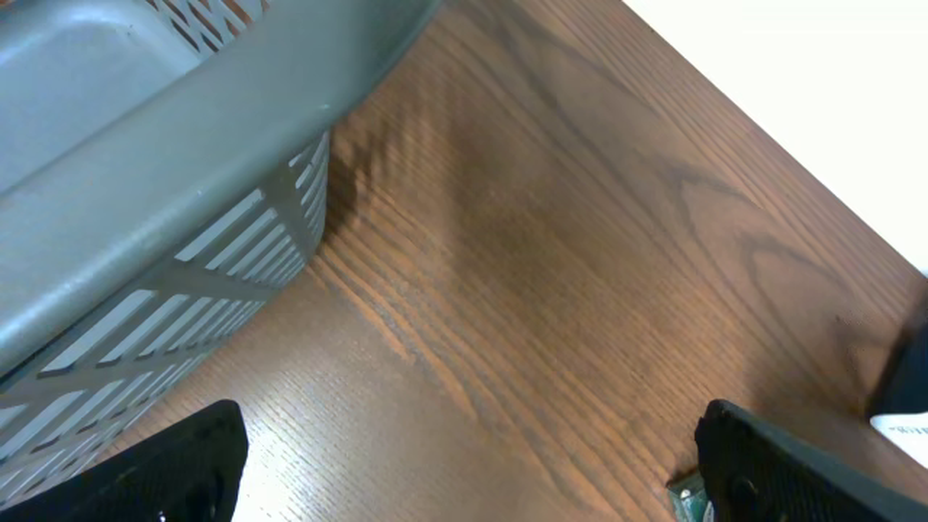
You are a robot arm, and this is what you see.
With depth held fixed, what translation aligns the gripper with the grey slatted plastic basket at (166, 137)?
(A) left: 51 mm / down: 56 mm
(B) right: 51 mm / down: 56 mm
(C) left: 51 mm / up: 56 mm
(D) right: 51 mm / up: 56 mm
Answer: C
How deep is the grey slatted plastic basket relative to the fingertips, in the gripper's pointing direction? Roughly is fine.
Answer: 11 mm.
